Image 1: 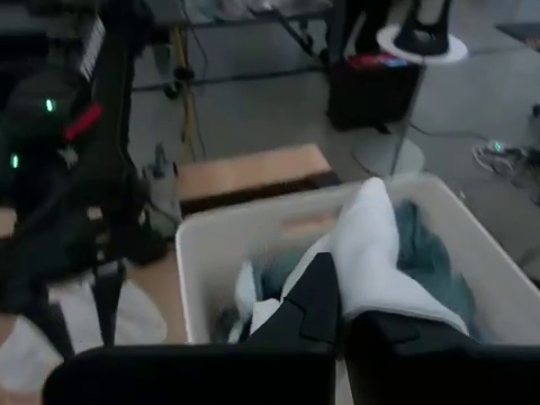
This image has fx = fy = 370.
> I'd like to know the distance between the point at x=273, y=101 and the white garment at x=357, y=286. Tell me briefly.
About 2.44m.
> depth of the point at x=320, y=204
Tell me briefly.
The point at x=320, y=204 sits about 0.40m away.
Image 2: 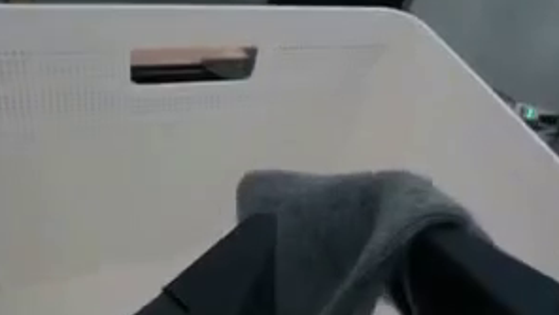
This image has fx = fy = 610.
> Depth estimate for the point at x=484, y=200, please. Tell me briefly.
Roughly 0.37m from the viewpoint.
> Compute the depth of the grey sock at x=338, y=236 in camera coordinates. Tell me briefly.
Maybe 0.11m.
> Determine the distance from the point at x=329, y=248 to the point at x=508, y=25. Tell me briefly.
Around 3.00m, point to point.
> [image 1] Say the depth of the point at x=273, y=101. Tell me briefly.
2.43m or so.
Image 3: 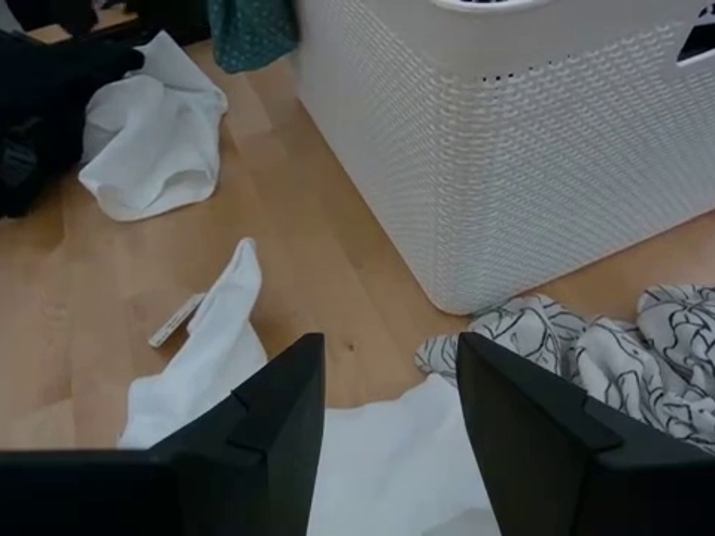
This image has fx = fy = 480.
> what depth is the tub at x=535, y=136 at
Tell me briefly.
0.21m from the camera.
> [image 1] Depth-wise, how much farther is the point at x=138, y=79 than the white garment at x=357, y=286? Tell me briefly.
That's about 2.51m.
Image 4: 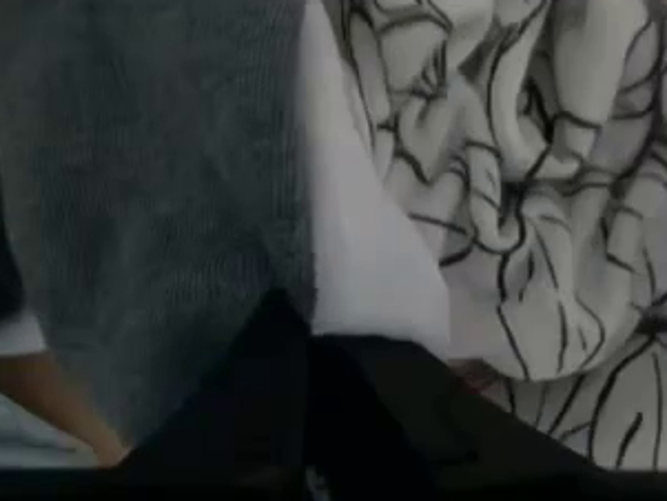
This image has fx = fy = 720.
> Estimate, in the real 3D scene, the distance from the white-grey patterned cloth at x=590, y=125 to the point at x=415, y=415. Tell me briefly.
It comes to 0.12m.
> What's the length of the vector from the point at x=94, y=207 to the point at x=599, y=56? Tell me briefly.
They're about 0.12m apart.
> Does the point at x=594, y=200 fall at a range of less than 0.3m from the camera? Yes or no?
Yes.
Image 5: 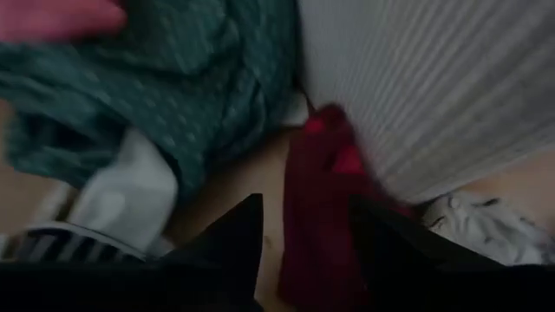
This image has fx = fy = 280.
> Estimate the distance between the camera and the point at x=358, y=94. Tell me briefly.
The camera is 0.13m from the point at x=358, y=94.
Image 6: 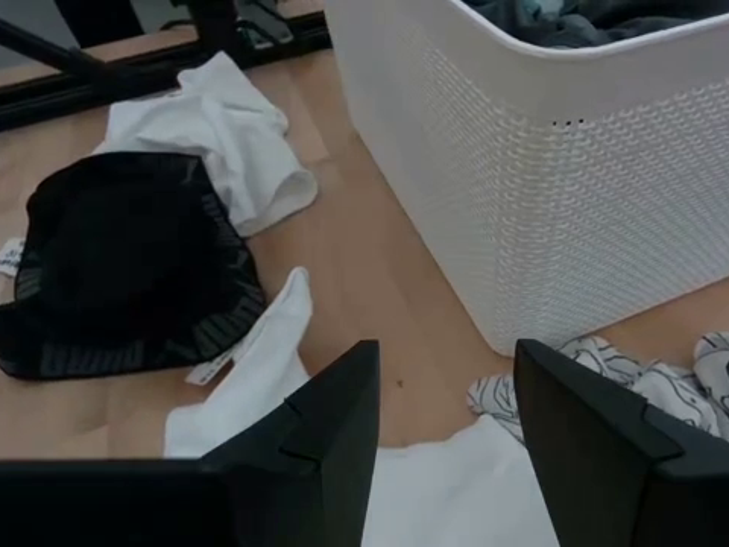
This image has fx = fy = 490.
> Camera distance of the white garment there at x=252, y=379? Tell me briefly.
That's 0.29m.
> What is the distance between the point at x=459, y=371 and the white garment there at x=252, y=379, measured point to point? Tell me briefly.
Roughly 0.13m in a straight line.
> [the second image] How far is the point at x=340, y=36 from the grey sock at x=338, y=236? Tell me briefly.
Estimated: 0.31m.
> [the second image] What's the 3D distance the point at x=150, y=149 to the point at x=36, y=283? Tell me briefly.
Just about 0.13m.
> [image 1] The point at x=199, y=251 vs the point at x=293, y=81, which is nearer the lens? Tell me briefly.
Going with the point at x=199, y=251.
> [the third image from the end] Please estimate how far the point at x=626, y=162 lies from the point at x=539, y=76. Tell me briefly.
Roughly 0.03m.
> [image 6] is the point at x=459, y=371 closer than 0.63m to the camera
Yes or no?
Yes.
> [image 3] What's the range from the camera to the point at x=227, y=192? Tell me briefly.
0.44m, roughly.
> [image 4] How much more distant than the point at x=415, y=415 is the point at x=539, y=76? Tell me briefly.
It's 0.10m farther away.
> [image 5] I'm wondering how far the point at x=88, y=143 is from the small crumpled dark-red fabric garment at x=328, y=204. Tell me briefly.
It comes to 0.12m.
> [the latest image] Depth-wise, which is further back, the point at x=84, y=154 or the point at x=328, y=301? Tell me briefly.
The point at x=84, y=154.
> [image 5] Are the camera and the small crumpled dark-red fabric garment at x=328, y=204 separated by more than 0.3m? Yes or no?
No.
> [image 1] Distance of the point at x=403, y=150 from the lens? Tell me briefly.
Estimated at 2.01m.
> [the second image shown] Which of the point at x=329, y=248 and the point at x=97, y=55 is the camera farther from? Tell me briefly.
Looks like the point at x=97, y=55.
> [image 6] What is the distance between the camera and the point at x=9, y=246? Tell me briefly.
Its depth is about 0.48m.
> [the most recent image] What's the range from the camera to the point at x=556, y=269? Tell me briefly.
0.25m or so.
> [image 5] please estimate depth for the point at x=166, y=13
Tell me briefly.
The point at x=166, y=13 sits about 0.14m away.
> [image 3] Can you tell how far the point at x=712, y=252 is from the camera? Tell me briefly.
Depth: 0.35m.
